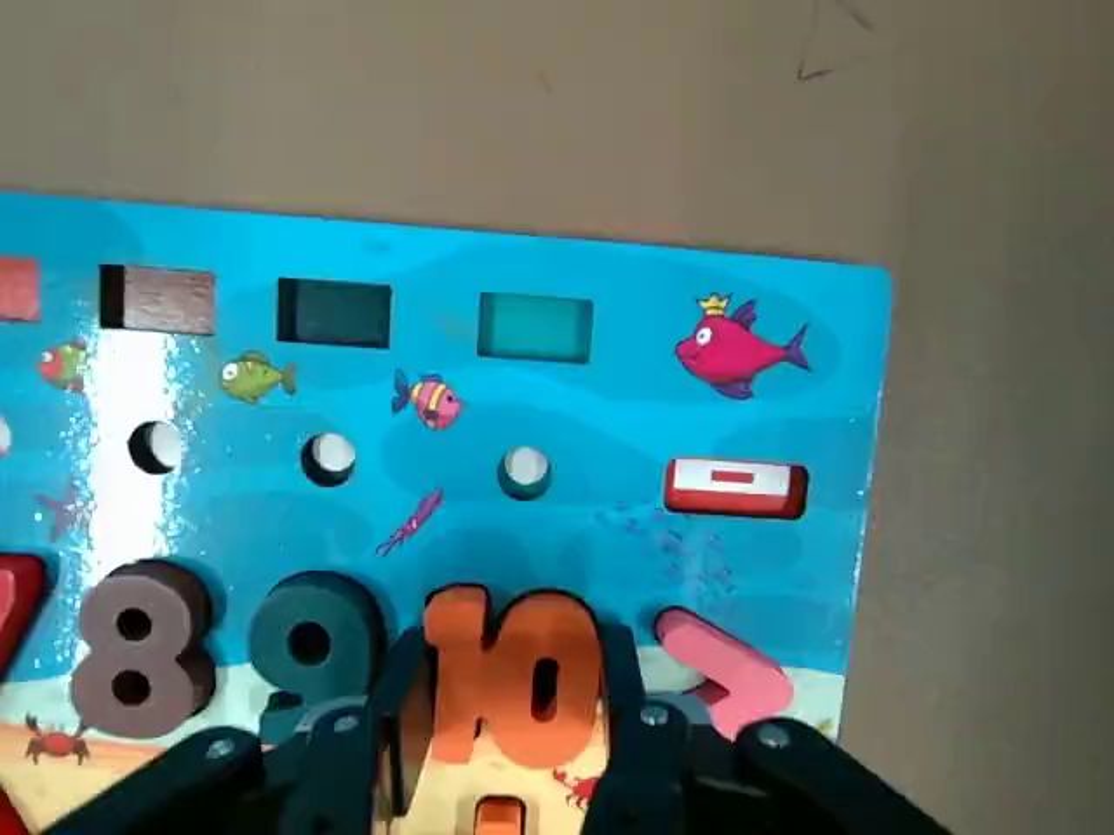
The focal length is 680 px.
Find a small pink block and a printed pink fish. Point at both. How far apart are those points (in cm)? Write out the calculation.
Small pink block: pixel (21, 303), depth ≈ 14.8 cm
Printed pink fish: pixel (436, 400), depth ≈ 15.4 cm
Gap across the image ≈ 9.3 cm
Depth gap = 15.4 - 14.8 = 0.6 cm
Distance = √(gap across the image² + depth gap²) = √(9.3² + 0.6²) = 9.3 cm
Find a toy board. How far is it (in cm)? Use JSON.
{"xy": [253, 400], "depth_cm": 15.2}
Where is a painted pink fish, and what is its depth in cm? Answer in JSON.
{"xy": [724, 355], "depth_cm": 15.5}
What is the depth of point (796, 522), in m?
0.160
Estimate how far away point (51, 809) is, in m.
0.162
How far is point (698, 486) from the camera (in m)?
0.160
